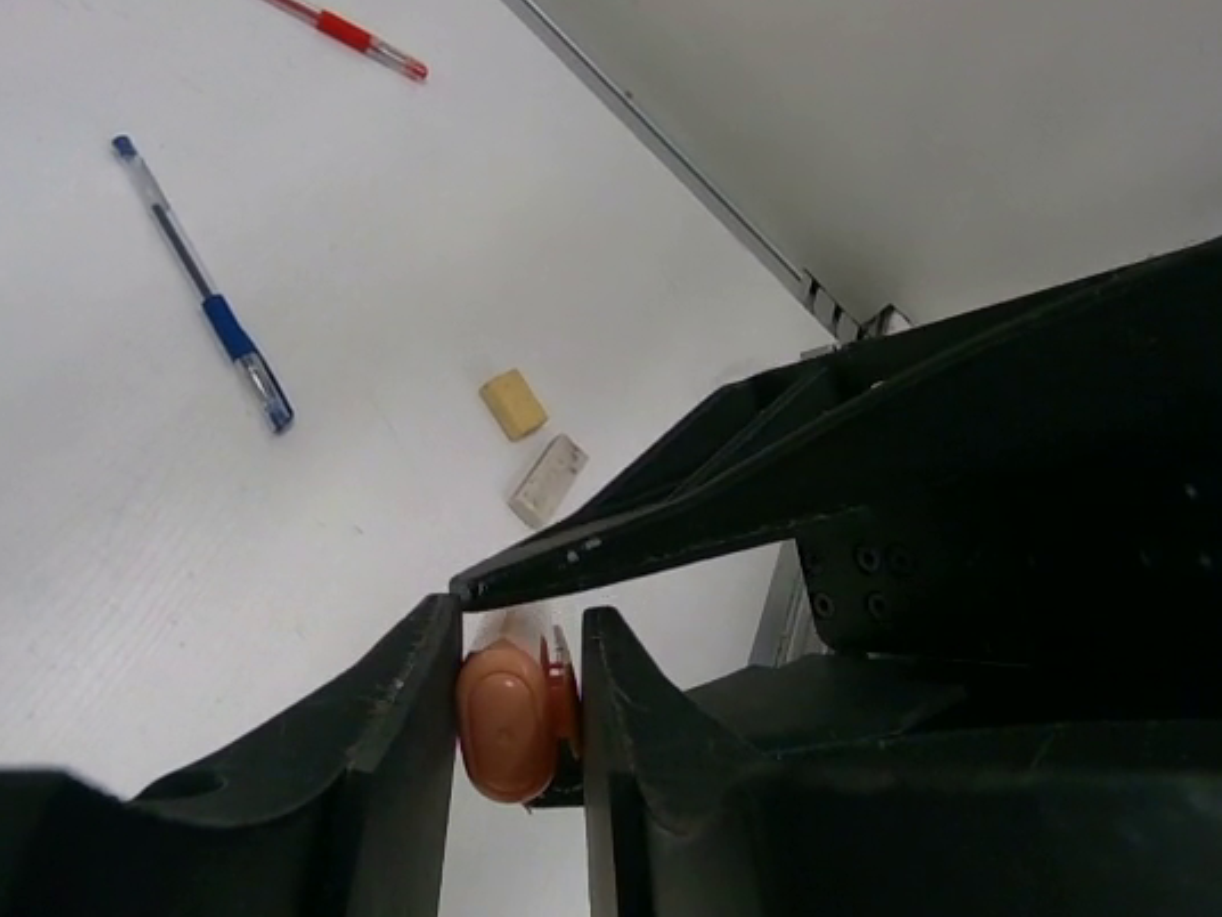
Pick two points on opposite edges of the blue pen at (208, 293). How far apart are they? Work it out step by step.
True size ≈ 15.0 cm
Edges: (116, 137), (288, 427)
Size in the image = √((288 - 116)² + (427 - 137)²) = 337 px
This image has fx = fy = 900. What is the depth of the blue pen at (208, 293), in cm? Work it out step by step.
Distance = focal length · true size / size in the image = 900 · 15.0 / 337 = 40.1 cm
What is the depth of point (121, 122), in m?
0.395
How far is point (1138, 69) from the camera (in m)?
0.612
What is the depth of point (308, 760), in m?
0.081
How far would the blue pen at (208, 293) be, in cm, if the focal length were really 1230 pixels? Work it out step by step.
Distance = focal length · true size / size in the image = 1230 · 15.0 / 337 = 54.7 cm
